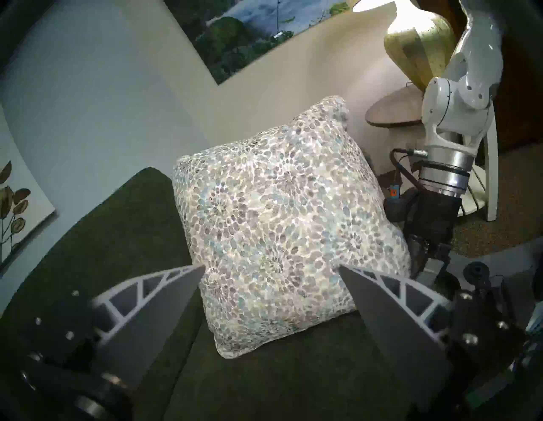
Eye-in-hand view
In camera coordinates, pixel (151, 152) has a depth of 114.9 cm.
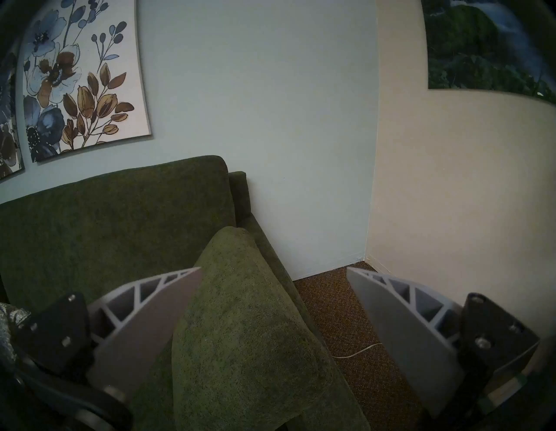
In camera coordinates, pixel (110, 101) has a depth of 75.8 cm.
